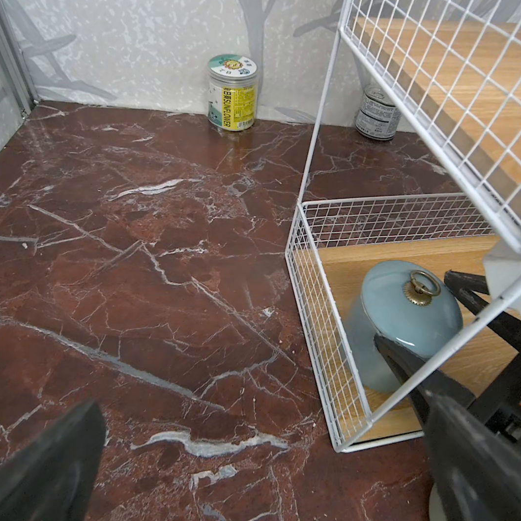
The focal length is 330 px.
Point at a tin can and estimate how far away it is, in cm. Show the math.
Pixel: (231, 72)
Endpoints: (208, 92), (257, 93)
Size in the image = √((257 - 208)² + (93 - 92)²) = 49 px
True size ≈ 7.8 cm
Distance = focal length · true size / size in the image = 330 · 7.8 / 49 = 52.5 cm
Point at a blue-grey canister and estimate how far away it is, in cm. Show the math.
Pixel: (404, 307)
Endpoints: (353, 356), (438, 278)
Size in the image = √((438 - 353)² + (356 - 278)²) = 115 px
True size ≈ 9.2 cm
Distance = focal length · true size / size in the image = 330 · 9.2 / 115 = 26.4 cm
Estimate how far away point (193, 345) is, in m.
0.321
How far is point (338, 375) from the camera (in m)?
0.301
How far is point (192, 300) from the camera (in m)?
0.351
